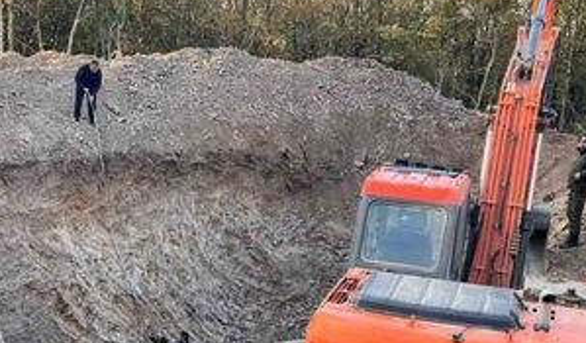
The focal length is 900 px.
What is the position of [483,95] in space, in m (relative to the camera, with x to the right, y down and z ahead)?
(5.97, -2.42, 29.45)

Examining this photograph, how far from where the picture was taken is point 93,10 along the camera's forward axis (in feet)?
87.1

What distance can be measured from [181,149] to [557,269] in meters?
6.56

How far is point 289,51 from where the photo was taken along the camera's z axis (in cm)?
3015

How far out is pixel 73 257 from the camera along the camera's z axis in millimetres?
13376

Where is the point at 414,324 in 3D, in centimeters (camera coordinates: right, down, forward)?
(79, 100, 602)

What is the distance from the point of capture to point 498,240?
856 centimetres

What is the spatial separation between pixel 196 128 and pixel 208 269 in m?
2.68

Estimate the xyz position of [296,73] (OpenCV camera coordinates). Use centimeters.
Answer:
(7, -217, 2001)

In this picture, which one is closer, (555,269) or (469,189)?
(469,189)

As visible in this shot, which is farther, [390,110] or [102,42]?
[102,42]

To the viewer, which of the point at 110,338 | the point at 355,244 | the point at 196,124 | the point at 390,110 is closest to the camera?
the point at 355,244

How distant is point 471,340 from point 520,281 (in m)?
2.84

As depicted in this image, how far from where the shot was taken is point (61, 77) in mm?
16537

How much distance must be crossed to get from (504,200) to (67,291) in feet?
22.6

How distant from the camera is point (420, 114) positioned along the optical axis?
20426 mm

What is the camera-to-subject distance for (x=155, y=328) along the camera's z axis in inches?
554

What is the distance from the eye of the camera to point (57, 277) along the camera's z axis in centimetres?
1287

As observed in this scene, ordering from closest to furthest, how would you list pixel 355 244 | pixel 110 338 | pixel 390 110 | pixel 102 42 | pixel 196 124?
pixel 355 244 < pixel 110 338 < pixel 196 124 < pixel 390 110 < pixel 102 42

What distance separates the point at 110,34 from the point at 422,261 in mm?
21115

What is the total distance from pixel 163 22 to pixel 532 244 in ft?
68.2

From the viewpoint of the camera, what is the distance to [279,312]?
15.8 meters

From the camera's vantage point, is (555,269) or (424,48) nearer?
(555,269)
